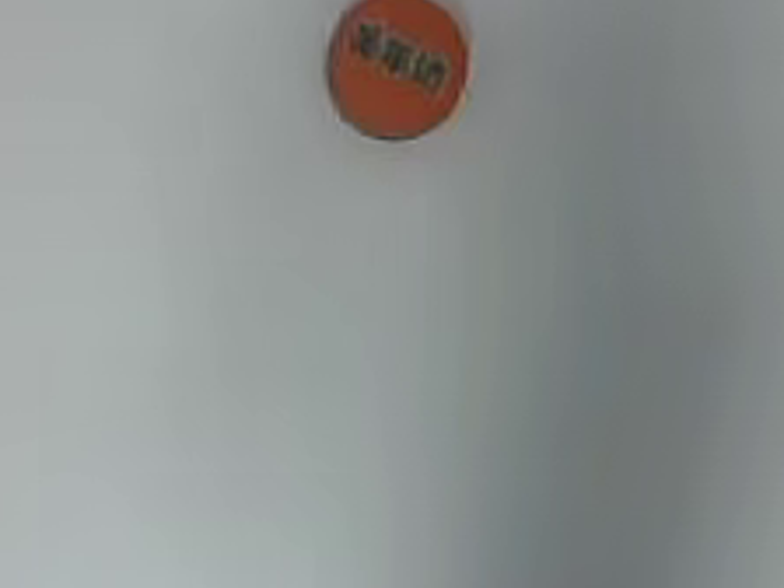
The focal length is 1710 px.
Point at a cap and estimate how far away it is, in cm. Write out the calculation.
Position in the image: (397, 61)
Edge pixels: (327, 63), (470, 63)
Size in pixels = 470 - 327 = 143 px
Real size: about 2.9 cm
Depth = focal length * real size / size in pixels = 1710 * 2.9 / 143 = 34.7 cm
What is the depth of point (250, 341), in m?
0.35
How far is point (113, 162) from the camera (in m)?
0.35
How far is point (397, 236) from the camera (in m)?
0.35
